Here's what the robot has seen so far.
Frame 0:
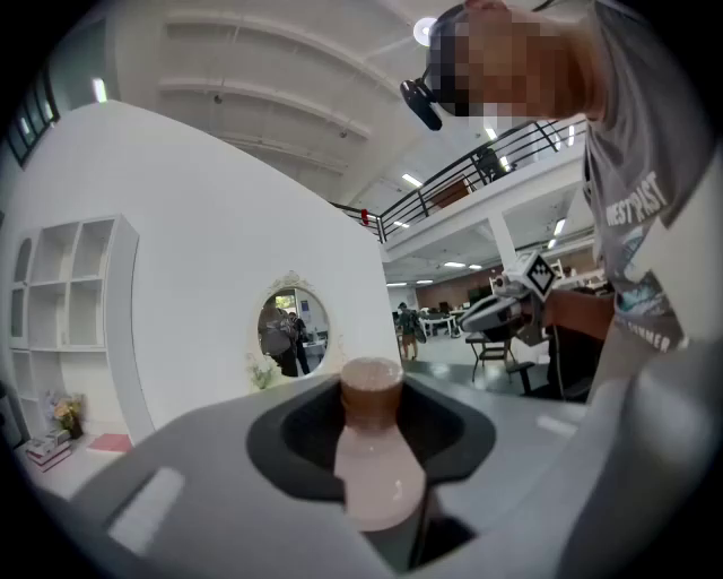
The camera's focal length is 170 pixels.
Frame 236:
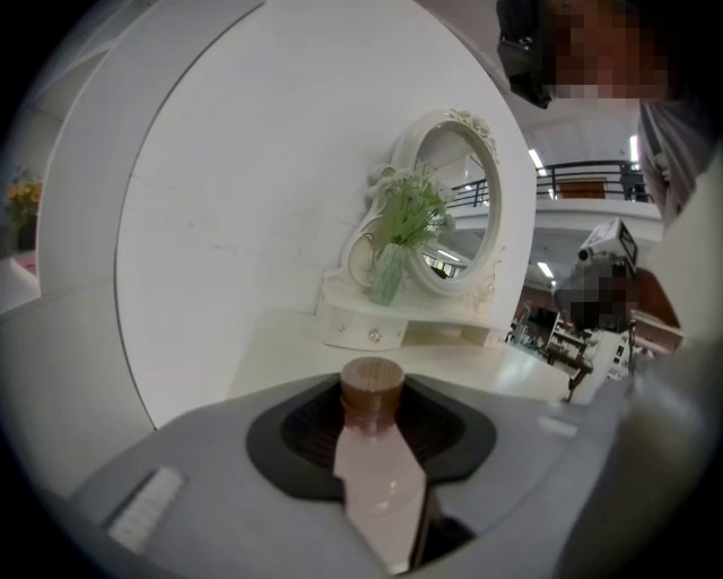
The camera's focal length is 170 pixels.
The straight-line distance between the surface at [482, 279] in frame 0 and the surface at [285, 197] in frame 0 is 26.0 feet.
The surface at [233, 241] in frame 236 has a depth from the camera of 1.1 feet.
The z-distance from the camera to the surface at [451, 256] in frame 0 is 16.4 feet.
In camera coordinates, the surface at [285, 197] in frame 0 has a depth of 4.0 feet.
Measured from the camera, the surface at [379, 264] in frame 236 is 1.2 feet away.
